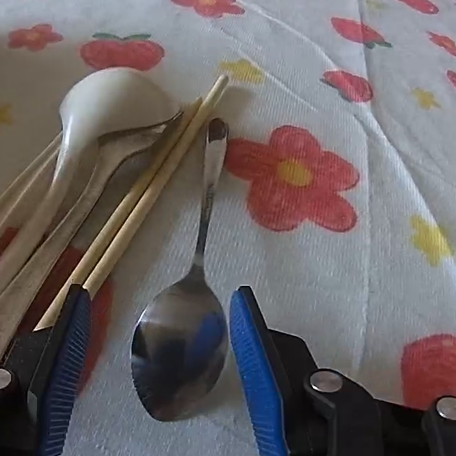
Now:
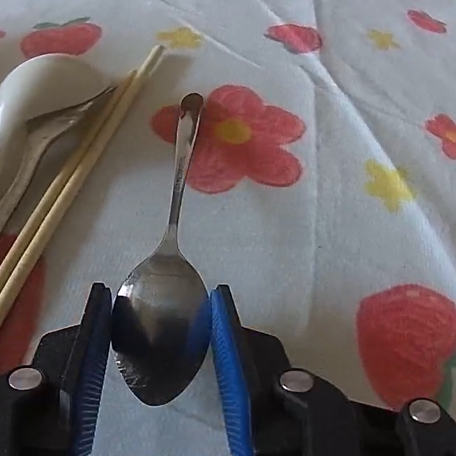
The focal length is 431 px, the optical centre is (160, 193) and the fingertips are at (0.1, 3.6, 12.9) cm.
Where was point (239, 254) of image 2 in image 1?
[302, 292]
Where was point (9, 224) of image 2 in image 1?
[77, 238]
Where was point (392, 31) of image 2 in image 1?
[433, 90]
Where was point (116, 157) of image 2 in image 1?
[185, 183]
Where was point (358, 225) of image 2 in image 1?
[404, 275]
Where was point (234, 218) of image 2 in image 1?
[297, 257]
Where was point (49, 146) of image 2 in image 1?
[121, 164]
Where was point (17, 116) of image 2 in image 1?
[90, 129]
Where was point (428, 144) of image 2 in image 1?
out of view
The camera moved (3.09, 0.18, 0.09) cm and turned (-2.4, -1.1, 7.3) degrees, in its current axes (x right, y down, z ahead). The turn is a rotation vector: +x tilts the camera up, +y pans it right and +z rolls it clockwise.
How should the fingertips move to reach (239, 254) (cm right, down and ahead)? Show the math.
Same point in image 1: (302, 292)
Lens distortion: too large to triangulate
Estimated depth ≈ 14.9 cm
Right of the camera = (x − centre x) × depth / focal length = (239 − 160) × 14.9 / 431 = 2.7 cm
Down from the camera = (y − centre y) × depth / focal length = (254 − 193) × 14.9 / 431 = 2.1 cm
From the fingertips = (right, down, depth) − fingertips = (2.7, 2.1, 14.9) − (0.1, 3.6, 12.9) = (2.6, -1.5, 2.0) cm
If I closed now, would that point be between the fingertips? no
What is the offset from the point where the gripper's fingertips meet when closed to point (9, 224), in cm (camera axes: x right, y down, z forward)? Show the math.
Same point in image 1: (77, 238)
Lens distortion: small
Corrected for the turn = (77, 238) rotated by (2.4, 1.1, -7.3) degrees = (91, 229)
Shift in x = 91 − 9 = 82 px
Pixels from centre = 91 − 160 = -69 px
Depth = (focal length × move right − pixels from centre × move ahead) / shift = (431 × 3.09 − (-69) × 0.09) / 82 = (1331.79 − (-6.21)) / 82 = 1338 / 82 = 16.3 cm
Right of the camera ≈ -6.0 cm
Down from the camera ≈ 1.3 cm
From the fingertips = (right, down, depth) − fingertips = (-6.0, 1.3, 16.3) − (0.1, 3.6, 12.9) = (-6.1, -2.3, 3.4) cm
If I closed now, would that point be between the fingertips? no
